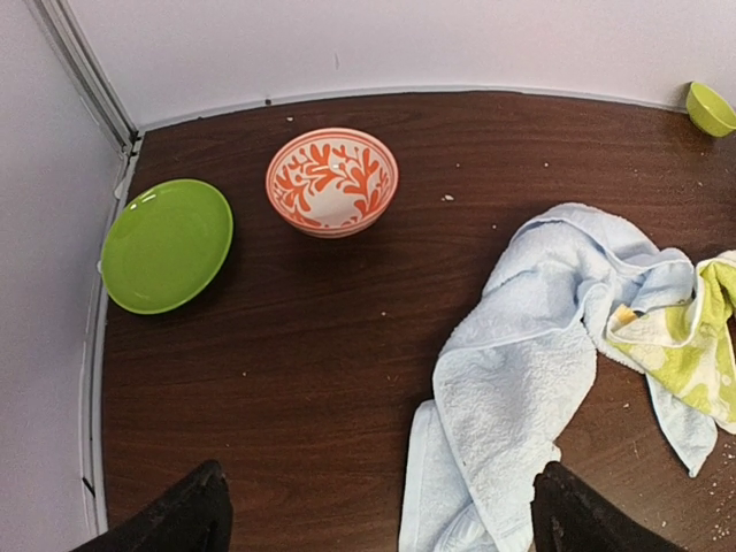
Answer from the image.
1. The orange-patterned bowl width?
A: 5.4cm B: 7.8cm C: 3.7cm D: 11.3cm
D
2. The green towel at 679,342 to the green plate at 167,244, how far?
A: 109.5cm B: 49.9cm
B
